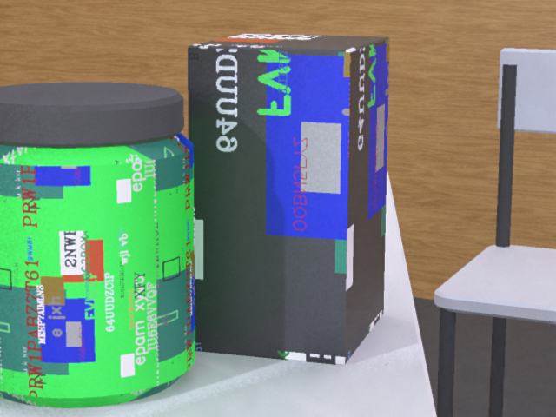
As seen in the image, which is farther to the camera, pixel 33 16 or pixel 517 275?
pixel 33 16

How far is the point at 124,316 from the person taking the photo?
1.473 ft

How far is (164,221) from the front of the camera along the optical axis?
1.490 ft

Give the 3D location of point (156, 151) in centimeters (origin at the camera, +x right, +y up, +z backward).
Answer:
(-4.3, 2.0, -45.0)

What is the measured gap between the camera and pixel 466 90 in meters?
3.680

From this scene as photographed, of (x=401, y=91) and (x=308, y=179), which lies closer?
(x=308, y=179)

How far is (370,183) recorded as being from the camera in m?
0.528

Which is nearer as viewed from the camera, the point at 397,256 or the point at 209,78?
the point at 209,78

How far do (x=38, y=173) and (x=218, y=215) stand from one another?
0.094 metres

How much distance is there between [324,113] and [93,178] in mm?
99

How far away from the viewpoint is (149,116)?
44.6cm

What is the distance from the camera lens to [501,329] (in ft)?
8.399

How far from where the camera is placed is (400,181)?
3814mm

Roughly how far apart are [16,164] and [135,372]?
85 millimetres

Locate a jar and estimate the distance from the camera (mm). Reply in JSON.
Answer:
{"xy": [95, 243], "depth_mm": 440}

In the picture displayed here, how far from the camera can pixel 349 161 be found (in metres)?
0.489

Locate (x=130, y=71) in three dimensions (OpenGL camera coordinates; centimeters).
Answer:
(-47.5, 44.2, -411.7)

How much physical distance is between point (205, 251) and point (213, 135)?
4.7 centimetres
